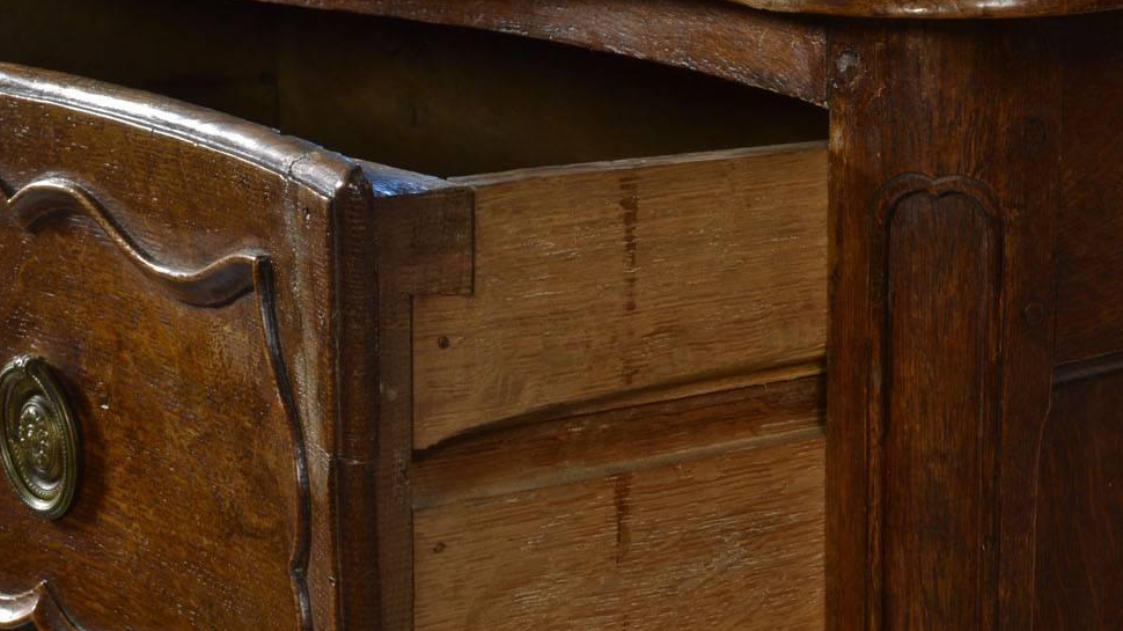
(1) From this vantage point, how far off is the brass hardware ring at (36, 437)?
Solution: Looking through the camera, the brass hardware ring at (36, 437) is about 123.3 cm away.
